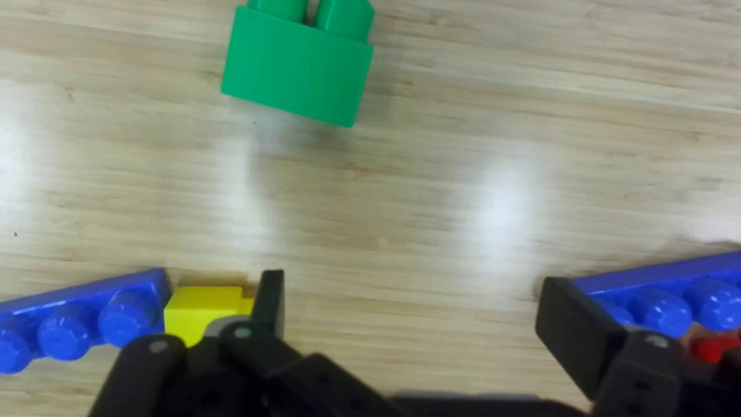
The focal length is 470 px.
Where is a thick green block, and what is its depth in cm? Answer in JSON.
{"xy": [297, 68], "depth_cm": 21.2}
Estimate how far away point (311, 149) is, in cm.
25.5
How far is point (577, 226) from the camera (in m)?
0.279
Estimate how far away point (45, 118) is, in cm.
24.2
